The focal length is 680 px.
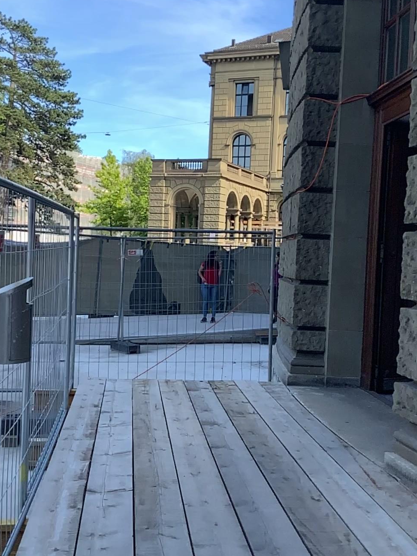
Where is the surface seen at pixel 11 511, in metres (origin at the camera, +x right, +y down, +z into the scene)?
(-1.16, 1.37, 4.05)

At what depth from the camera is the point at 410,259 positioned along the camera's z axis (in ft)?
14.7

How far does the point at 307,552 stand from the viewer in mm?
3291

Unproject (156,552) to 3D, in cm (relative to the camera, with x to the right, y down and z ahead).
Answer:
(-25, 130, 327)

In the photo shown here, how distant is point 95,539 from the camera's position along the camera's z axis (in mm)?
3392

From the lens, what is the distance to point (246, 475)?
172 inches

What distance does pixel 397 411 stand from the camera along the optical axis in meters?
4.53

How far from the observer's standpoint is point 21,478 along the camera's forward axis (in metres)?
3.81

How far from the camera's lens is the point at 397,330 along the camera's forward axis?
458 centimetres

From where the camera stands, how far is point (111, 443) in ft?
16.4

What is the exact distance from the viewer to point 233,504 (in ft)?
12.8
